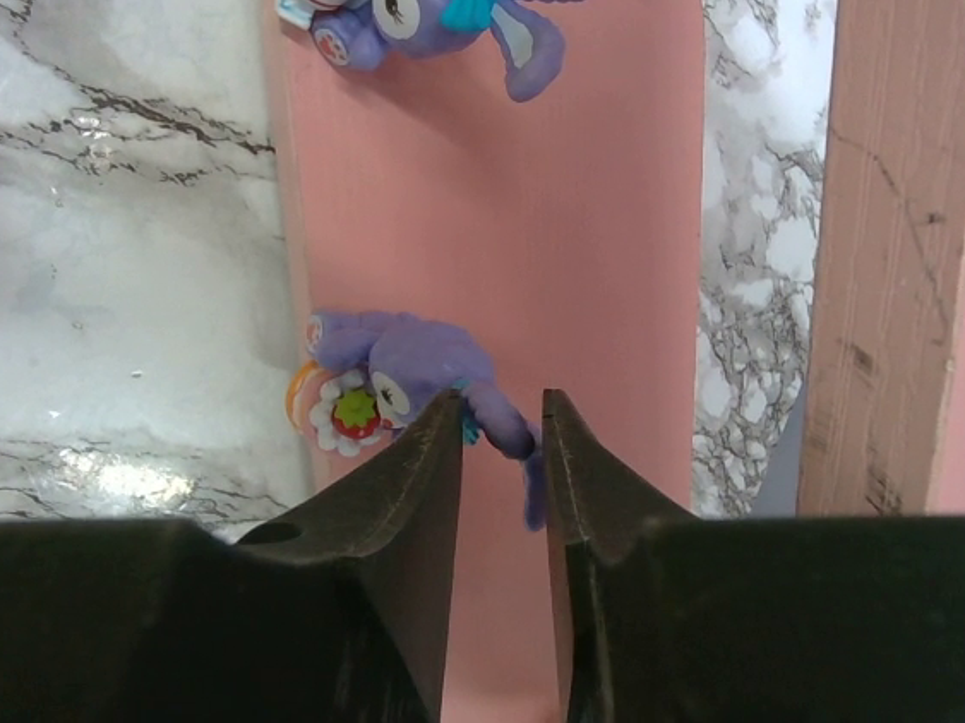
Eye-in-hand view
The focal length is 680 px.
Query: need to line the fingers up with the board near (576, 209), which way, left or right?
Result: Right, as far as I can tell.
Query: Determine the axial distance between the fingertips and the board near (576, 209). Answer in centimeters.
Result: 11.1 cm along the approach axis.
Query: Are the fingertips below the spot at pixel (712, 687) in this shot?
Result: No.
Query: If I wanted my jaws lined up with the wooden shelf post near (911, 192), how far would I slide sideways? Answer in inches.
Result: 1.7 in to the right or so.
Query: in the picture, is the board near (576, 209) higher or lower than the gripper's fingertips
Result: In the picture, the board near (576, 209) appears higher than the gripper's fingertips.
